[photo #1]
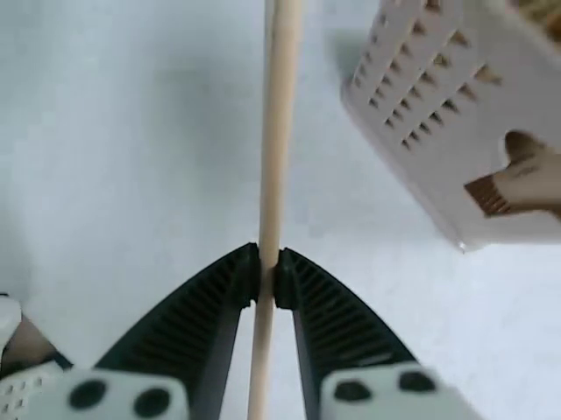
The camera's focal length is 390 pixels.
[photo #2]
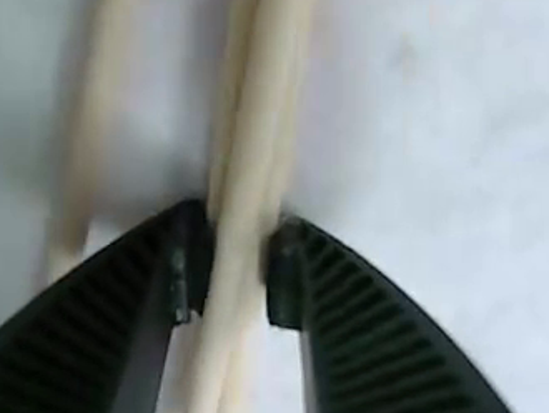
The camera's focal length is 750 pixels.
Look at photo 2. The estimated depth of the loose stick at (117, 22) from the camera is 129 mm.
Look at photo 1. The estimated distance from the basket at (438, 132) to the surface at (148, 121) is 183 mm.
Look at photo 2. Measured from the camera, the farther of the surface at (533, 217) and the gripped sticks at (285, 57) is the surface at (533, 217).
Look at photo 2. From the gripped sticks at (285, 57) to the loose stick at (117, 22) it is 31 mm.
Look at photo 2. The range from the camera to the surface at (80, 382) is 96 mm.
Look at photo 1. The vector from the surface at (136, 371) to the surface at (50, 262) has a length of 213 mm.
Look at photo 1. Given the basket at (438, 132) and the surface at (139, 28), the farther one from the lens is the surface at (139, 28).
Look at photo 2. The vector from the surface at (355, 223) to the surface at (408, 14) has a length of 43 mm.
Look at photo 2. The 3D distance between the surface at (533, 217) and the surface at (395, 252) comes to 27 mm.
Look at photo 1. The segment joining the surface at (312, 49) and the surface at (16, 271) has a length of 243 mm.
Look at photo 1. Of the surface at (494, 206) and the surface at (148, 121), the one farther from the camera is the surface at (148, 121).
